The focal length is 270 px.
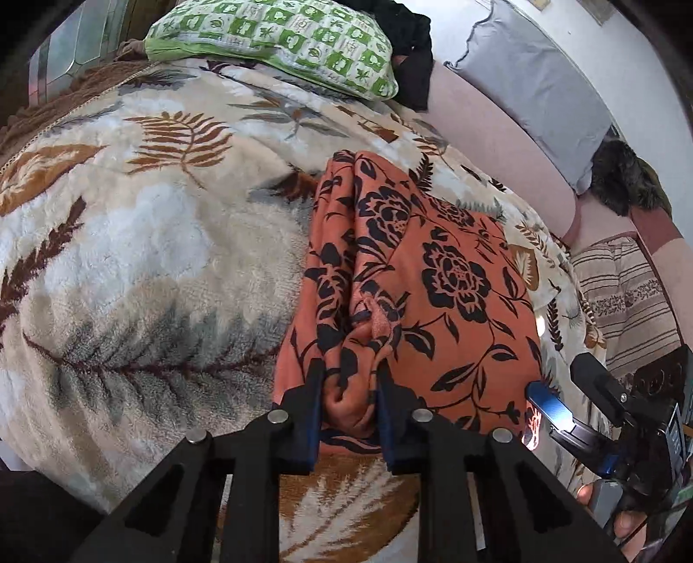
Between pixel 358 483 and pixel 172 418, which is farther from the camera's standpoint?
pixel 358 483

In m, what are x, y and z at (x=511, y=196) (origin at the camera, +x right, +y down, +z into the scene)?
(0.443, -0.270, 0.572)

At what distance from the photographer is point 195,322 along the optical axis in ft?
0.450

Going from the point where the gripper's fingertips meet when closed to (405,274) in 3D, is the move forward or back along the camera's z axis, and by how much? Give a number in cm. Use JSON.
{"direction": "forward", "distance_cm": 3.9}

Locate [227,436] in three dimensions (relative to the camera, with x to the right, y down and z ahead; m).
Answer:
(-0.036, 0.043, 0.068)

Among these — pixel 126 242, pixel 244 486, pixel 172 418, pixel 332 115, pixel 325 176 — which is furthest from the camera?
pixel 332 115

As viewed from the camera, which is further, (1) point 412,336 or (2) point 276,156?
(2) point 276,156

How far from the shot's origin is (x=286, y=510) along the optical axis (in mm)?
117

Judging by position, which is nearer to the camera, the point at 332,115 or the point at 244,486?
the point at 244,486

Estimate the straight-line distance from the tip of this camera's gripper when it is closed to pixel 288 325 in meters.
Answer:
0.055

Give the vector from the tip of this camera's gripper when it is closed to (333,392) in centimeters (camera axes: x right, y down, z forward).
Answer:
(-0.4, 0.2, -3.0)

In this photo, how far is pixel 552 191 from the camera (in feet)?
1.882

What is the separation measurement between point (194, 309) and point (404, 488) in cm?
18.3

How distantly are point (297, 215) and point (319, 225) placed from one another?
1.85 inches

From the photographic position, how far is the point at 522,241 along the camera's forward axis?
507mm

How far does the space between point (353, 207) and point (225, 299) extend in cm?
11.1

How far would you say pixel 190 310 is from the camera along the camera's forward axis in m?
0.138

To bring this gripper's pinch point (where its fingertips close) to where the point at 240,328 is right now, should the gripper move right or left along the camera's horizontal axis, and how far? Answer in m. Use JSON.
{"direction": "left", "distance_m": 0.063}

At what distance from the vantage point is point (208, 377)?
128 mm

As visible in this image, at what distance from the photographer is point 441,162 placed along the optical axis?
1.541ft

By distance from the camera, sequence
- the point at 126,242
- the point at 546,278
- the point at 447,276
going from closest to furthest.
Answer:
the point at 126,242 < the point at 447,276 < the point at 546,278

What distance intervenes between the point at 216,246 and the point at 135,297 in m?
0.066

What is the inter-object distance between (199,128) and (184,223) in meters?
0.166

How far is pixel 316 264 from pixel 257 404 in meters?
0.090

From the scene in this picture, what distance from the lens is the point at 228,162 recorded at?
209 millimetres

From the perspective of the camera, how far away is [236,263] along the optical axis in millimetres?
168

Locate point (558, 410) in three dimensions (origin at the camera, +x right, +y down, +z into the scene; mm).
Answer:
(173, 91, 149)
